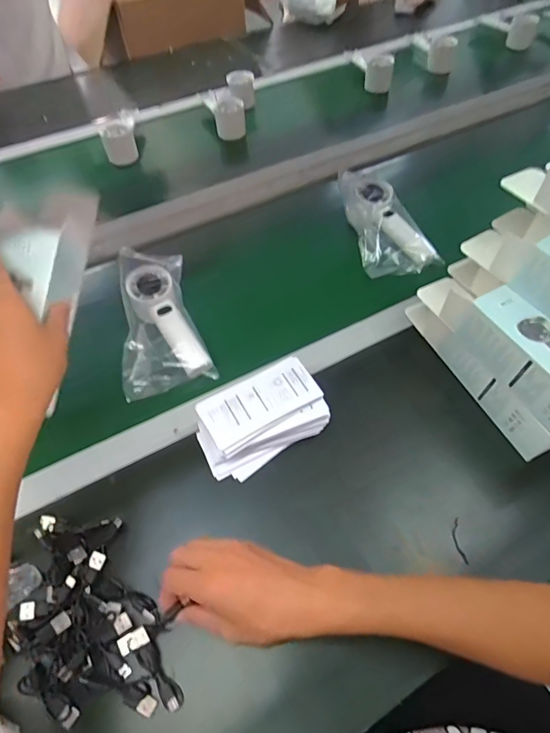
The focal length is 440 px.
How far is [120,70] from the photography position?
1207mm

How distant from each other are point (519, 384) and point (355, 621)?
10.77 inches

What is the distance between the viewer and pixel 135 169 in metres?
1.238

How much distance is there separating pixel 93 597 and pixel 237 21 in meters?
1.415

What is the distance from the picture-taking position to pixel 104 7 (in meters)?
1.114

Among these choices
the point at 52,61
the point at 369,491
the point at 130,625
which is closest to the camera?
the point at 130,625

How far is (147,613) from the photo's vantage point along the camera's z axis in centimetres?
38.2

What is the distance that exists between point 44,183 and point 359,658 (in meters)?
1.252

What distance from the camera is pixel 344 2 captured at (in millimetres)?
1227

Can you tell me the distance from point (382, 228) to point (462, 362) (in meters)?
0.272

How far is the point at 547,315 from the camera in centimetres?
42.7

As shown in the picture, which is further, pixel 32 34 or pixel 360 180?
pixel 32 34

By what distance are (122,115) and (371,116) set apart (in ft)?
1.876

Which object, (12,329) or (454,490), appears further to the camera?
(454,490)

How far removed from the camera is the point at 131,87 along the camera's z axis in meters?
1.247

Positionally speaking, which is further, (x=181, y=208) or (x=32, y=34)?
(x=32, y=34)

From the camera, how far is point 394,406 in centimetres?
64.0

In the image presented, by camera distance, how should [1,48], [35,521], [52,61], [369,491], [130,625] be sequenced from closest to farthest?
[130,625] → [35,521] → [369,491] → [1,48] → [52,61]

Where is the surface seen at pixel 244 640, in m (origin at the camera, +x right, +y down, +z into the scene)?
(-0.024, 0.212, 0.339)

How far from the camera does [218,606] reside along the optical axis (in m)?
0.345

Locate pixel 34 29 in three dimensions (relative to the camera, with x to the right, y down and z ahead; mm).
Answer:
(-652, -915, 1192)

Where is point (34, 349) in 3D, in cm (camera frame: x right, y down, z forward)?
(-18.6, -1.3, 33.9)

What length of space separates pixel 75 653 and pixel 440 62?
1.315 meters
